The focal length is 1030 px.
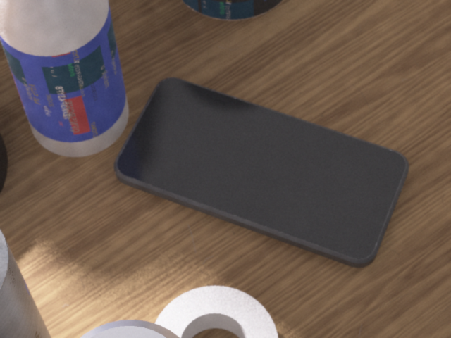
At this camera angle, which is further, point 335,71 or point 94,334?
point 335,71

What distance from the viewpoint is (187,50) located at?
1.940ft

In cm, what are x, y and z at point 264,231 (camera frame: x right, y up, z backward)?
(2.0, -3.2, -52.4)

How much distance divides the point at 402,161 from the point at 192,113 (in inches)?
4.51

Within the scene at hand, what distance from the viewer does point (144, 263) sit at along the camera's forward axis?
0.524 metres

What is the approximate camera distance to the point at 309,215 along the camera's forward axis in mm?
526

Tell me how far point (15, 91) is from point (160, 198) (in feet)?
0.357

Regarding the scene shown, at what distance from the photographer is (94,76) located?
0.504m

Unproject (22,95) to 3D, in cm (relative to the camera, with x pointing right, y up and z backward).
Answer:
(-10.3, 3.7, -52.4)

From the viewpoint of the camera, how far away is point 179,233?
532 mm

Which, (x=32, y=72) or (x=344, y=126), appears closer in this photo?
(x=32, y=72)

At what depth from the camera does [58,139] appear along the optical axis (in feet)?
1.781

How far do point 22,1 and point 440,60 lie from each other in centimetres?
24.6

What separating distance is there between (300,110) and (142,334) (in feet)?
0.774

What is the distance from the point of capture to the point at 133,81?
1.907 ft

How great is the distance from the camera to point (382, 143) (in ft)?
1.825

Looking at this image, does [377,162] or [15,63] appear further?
[377,162]
